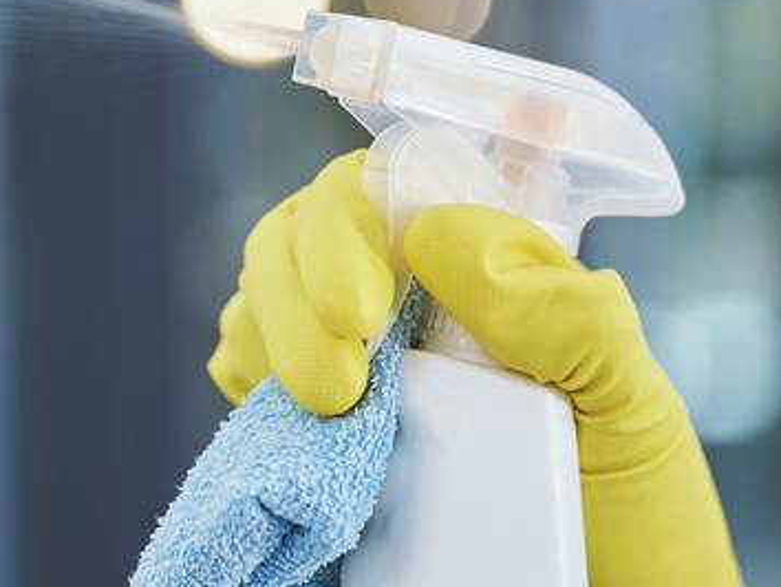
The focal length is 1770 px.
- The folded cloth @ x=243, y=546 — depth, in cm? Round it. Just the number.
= 42
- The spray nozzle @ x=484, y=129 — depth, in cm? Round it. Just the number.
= 47
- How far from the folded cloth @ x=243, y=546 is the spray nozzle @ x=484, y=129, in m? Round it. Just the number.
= 0.13
